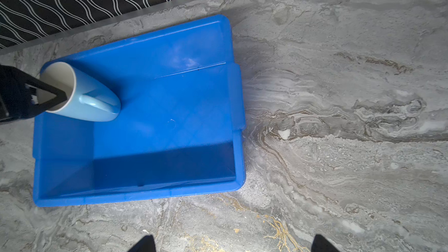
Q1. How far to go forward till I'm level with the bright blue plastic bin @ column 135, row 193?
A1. 138 millimetres ahead.

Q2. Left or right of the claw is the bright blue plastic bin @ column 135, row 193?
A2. The bright blue plastic bin @ column 135, row 193? left.

